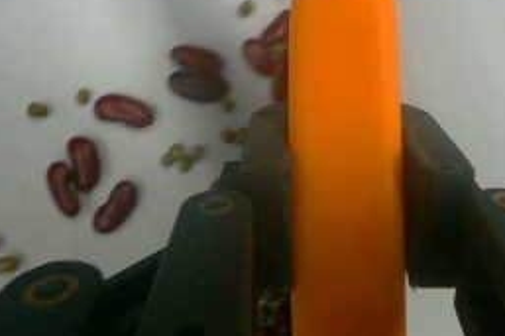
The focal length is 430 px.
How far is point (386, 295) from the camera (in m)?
0.075
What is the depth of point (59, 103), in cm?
12.3
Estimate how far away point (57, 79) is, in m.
0.123
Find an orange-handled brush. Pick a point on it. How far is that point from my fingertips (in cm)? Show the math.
Where the fingertips would meet: at (339, 168), depth ≈ 11.2 cm
Orange-handled brush: at (346, 26), depth ≈ 7.4 cm
Ahead = object depth - fingertip depth = 7.4 - 11.2 = -3.8 cm
Right of the fingertips ≈ -0.2 cm
Down from the fingertips ≈ -2.7 cm
Straight-line distance = √(ahead² + right² + down²) = √((-3.8)² + (-0.2)² + (-2.7)²) = 4.7 cm
